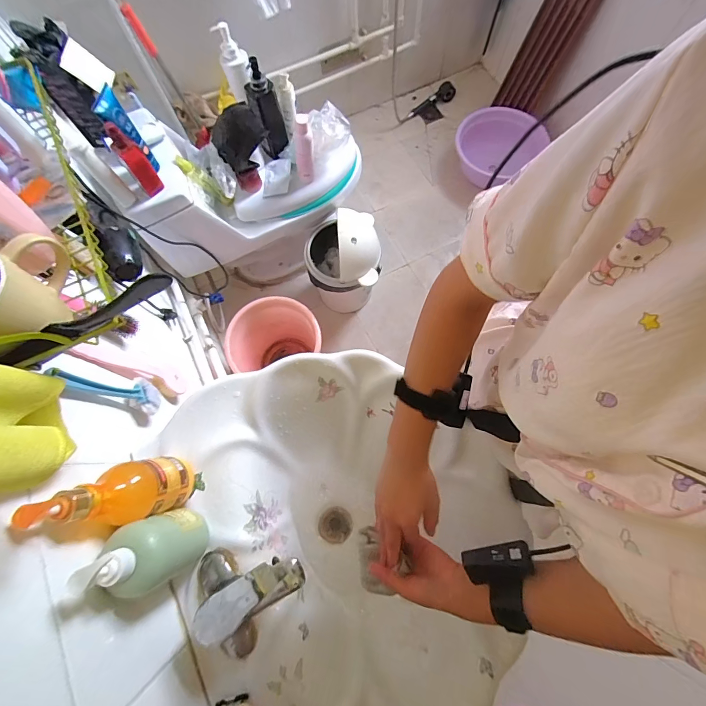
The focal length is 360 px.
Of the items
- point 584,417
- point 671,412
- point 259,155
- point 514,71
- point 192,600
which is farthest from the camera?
point 514,71

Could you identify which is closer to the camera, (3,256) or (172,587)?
(3,256)

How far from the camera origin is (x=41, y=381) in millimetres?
332

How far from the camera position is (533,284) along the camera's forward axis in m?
0.268

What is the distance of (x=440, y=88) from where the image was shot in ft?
6.916

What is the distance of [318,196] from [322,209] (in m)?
0.047

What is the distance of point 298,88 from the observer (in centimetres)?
170.7

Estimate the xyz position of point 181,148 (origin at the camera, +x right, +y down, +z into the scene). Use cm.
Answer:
(-51.2, -60.9, 107.7)

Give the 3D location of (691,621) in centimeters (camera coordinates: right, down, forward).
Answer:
(18.8, 14.9, 20.0)

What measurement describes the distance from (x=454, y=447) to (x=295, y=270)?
1.233 metres

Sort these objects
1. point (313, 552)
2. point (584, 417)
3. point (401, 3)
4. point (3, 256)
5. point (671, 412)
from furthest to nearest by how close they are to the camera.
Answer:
point (401, 3), point (313, 552), point (3, 256), point (584, 417), point (671, 412)

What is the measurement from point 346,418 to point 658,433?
1.599ft

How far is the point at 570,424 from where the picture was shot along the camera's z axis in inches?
9.83

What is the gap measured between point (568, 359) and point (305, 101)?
2033 mm

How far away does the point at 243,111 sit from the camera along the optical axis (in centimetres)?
96.3

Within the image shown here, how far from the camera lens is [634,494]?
22.2 cm

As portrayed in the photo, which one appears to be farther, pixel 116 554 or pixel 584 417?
pixel 116 554

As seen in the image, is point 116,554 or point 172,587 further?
point 172,587

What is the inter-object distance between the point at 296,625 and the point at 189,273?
3.312ft

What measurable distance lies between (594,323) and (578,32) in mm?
2458

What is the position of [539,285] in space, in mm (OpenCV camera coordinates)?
(138, -50, 268)

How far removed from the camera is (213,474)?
0.539 metres

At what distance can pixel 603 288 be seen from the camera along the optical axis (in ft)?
0.675
